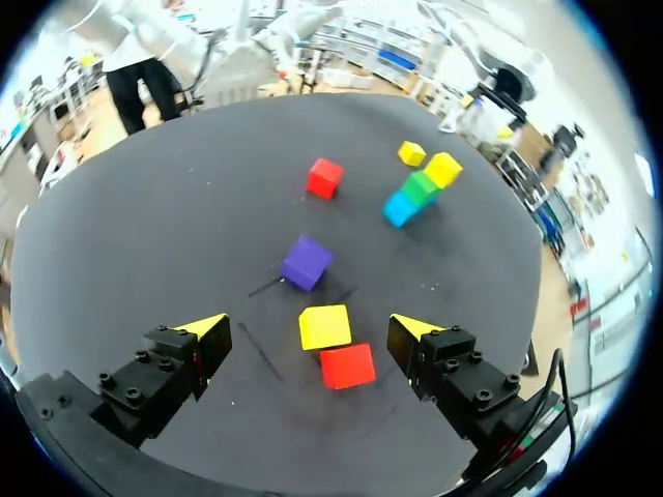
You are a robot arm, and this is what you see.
> Give the depth of pixel (445, 106) relative to the camera. Measure in centimetres. Number only.
250
> Given pixel (142, 324) and pixel (210, 230), return the one closer to the camera.
pixel (142, 324)
> How much greater is the camera distance to pixel (383, 170) than to pixel (206, 385) in centimetres? Number only.
24
